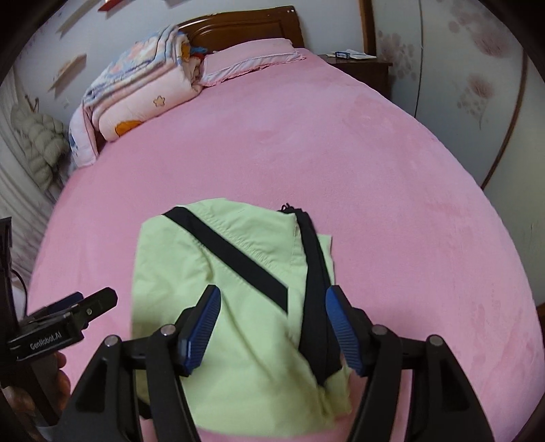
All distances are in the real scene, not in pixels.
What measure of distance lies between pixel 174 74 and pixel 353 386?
127.8 centimetres

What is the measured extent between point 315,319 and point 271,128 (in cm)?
49.6

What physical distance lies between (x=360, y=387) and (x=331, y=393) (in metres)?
0.038

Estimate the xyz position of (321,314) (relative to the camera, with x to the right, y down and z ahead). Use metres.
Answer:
(0.060, 0.104, 0.243)

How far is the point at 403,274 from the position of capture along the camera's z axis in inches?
10.09

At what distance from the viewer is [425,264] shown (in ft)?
0.836

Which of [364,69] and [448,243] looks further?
[364,69]

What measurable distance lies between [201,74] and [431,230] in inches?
55.18

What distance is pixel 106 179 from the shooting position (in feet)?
2.120

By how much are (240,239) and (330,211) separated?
0.158 meters

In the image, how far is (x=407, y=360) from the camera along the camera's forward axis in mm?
63

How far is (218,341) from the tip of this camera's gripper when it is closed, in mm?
159

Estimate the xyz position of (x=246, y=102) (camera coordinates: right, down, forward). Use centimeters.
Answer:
(-10.5, -49.5, 67.6)

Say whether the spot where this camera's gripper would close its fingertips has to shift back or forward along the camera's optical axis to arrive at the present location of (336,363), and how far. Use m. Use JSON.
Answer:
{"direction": "forward", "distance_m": 0.073}

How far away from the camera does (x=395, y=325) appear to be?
0.221 metres

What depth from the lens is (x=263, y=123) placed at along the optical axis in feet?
1.803

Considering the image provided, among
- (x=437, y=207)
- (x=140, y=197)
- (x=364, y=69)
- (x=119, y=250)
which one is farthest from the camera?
(x=364, y=69)

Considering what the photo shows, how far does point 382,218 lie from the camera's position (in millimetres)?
316

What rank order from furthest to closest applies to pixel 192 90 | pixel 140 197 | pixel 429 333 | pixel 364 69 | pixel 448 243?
pixel 364 69
pixel 192 90
pixel 140 197
pixel 448 243
pixel 429 333

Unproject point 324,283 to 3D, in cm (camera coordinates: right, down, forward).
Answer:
(6.7, 6.7, 26.5)

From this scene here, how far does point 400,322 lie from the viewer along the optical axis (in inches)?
8.72

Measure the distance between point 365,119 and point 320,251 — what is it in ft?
1.438

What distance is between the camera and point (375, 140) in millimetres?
425

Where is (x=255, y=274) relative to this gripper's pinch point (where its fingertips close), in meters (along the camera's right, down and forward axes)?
(-0.026, 0.021, 0.148)

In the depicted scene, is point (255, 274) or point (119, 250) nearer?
point (255, 274)

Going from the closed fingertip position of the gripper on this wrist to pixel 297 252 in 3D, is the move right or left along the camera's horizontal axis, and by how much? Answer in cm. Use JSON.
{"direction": "right", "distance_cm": 3.2}
